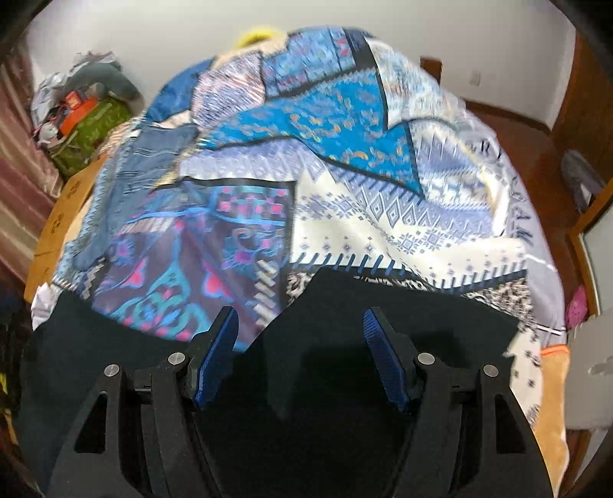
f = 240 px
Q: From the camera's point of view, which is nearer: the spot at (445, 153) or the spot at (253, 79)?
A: The spot at (445, 153).
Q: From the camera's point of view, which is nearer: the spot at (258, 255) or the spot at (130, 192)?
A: The spot at (258, 255).
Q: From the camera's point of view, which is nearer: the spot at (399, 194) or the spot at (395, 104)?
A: The spot at (399, 194).
